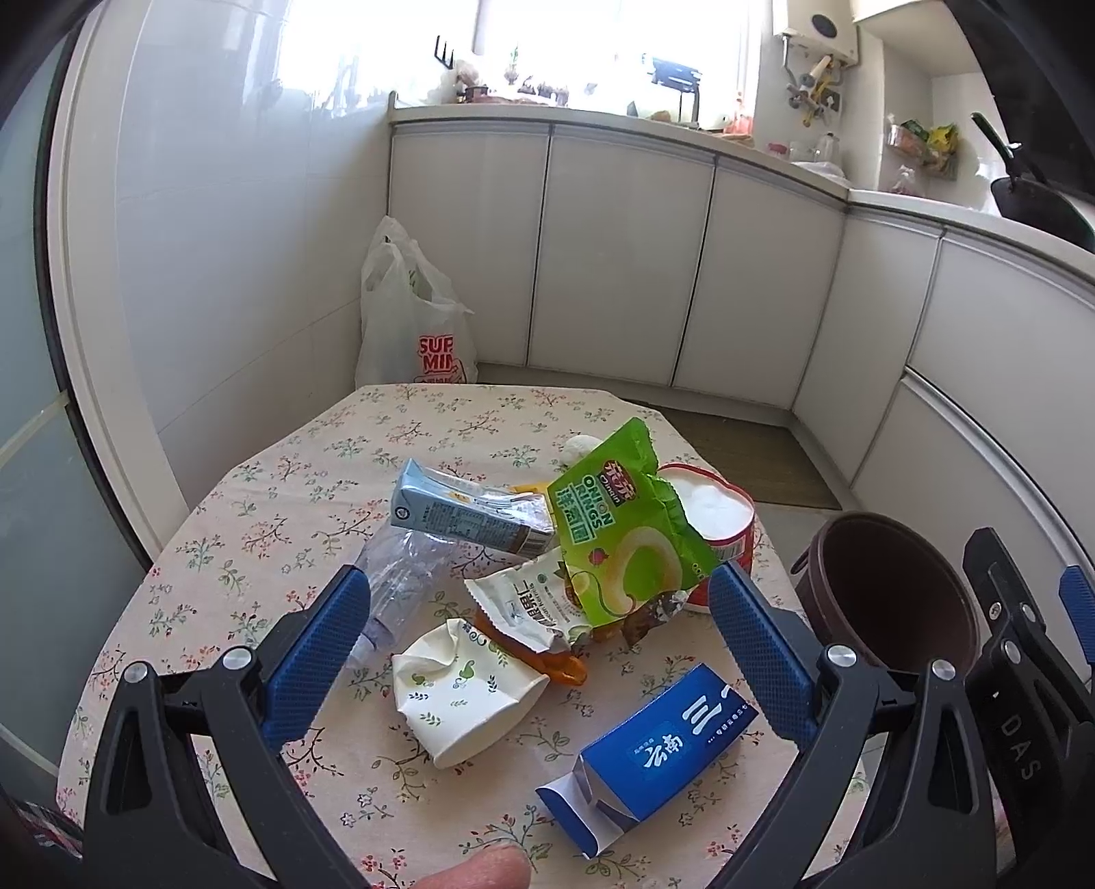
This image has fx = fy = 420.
- To get to the torn white wrapper, must the floral-print cloth near (x=288, y=493) move right or left in the picture?
= right
- In comparison with the torn white wrapper, is the red instant-noodle tub near (x=726, y=527) positioned left or right in the photo?
= right
- To bring the floral-print cloth near (x=288, y=493) to the pale blue drink carton near (x=466, y=517), should the robot move it toward the left or the right side of the image?
= right
